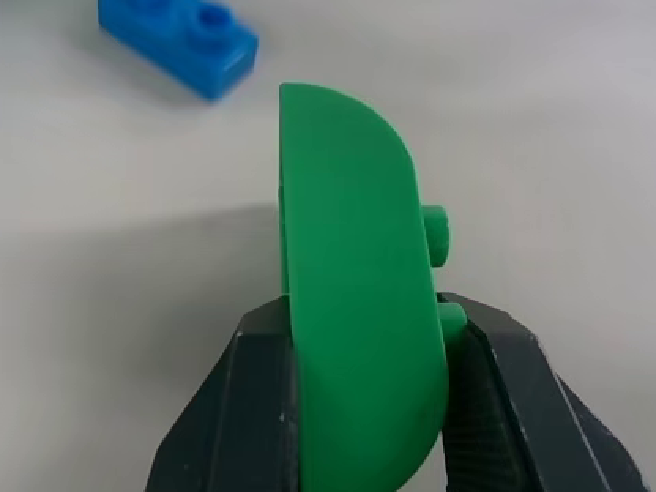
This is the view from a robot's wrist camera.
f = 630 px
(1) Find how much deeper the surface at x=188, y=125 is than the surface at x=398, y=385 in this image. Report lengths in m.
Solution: 0.070
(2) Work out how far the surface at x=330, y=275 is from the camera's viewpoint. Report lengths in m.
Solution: 0.078
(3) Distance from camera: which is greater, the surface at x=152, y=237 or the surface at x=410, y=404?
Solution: surface at x=152, y=237
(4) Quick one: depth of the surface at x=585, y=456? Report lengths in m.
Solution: 0.061
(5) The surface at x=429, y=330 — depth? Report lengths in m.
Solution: 0.075
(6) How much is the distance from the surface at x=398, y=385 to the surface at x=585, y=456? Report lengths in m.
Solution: 0.022
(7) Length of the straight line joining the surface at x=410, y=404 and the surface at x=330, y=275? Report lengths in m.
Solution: 0.019
